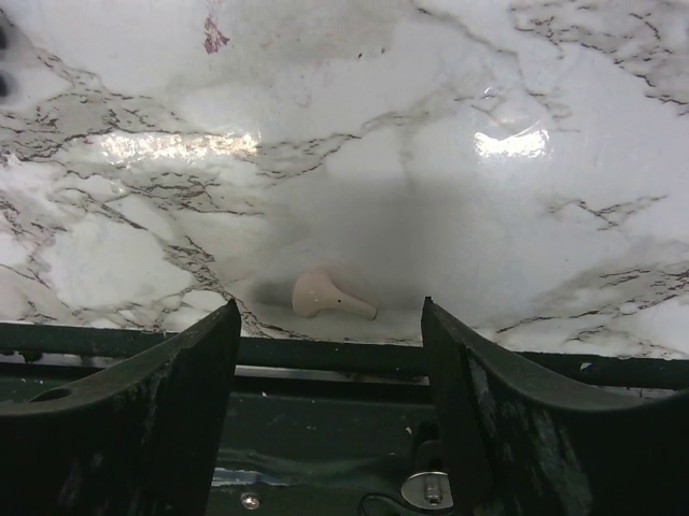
1. How far off is the loose earbud seen at (314,294) from whoever took this picture? Use cm.
15.8
2. Depth of the table seen at (345,161) from the viewer? Use cm.
13.2
3. Depth-wise, which is further back, the spot at (88,127) or the spot at (10,353)?
spot at (10,353)
4. Estimate depth: the spot at (420,346). Use cm.
16.7
5. depth from camera for the spot at (275,15)
Use cm.
11.3
